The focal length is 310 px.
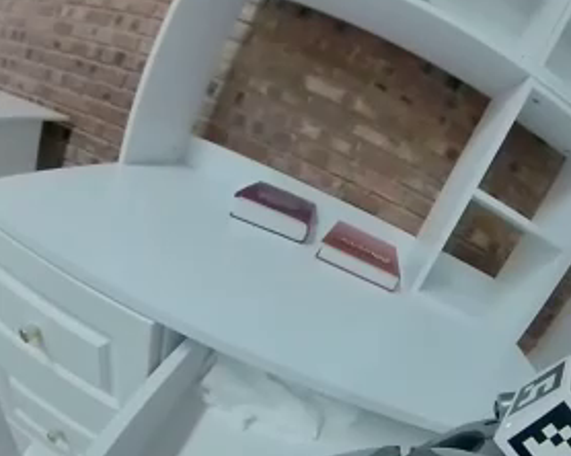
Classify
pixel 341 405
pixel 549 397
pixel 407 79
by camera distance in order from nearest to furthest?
pixel 549 397 < pixel 341 405 < pixel 407 79

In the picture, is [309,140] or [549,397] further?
[309,140]

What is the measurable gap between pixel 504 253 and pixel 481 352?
493 millimetres

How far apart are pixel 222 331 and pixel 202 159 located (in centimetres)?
69.4

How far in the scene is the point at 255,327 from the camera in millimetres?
339

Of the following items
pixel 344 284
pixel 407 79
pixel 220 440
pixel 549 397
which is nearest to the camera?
pixel 549 397

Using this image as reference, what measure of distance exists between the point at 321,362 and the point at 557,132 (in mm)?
732

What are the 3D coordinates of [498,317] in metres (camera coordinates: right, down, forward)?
(0.515, 0.210, 0.617)

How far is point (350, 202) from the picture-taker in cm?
90.0

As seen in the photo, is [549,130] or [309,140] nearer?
[549,130]

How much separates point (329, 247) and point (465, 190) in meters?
0.290

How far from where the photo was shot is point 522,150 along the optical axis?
722mm

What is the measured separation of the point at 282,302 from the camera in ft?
1.330

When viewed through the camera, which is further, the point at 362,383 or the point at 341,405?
the point at 341,405

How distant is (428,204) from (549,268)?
15.45 inches

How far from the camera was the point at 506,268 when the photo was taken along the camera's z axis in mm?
694

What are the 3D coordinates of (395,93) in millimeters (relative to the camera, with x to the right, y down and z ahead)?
(275, -380, 812)

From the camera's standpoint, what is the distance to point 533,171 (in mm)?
720

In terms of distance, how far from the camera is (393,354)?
361 millimetres

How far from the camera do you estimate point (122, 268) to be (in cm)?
37.1

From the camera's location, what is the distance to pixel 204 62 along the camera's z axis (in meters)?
0.818

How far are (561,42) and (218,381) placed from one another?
3.498 ft

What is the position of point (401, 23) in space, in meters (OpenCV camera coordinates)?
(0.212, -0.454, 0.608)
